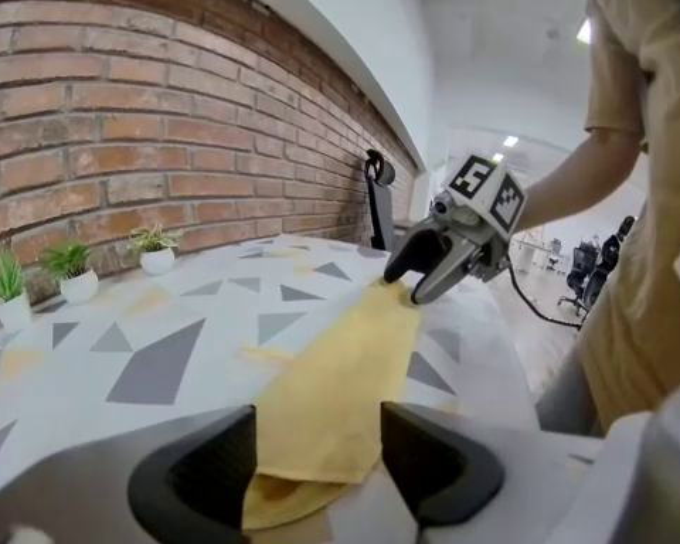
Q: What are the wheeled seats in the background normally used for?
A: They are office chairs, normally used for sitting at a desk.
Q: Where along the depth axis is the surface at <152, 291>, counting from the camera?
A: about 24.6 cm
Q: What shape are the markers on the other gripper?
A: The black-and-white markers are square.
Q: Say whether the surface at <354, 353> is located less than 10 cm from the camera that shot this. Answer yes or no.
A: no
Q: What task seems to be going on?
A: Folding or spreading a yellow cloth
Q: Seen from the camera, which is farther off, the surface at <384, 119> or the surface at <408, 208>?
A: the surface at <408, 208>
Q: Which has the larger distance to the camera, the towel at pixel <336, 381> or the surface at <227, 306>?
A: the surface at <227, 306>
